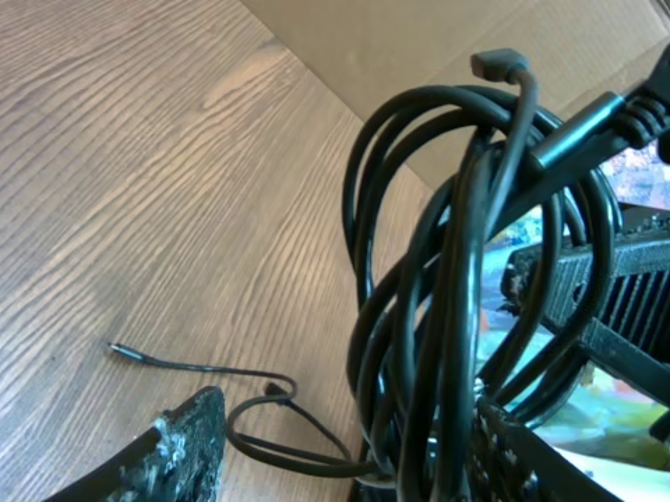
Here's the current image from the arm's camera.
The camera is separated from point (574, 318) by 13.5 cm.
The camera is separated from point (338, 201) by 67.0 cm.
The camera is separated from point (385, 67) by 73.0 cm.
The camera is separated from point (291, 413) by 47.0 cm.
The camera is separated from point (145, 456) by 6.4 cm.
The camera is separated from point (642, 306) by 14.1 cm.
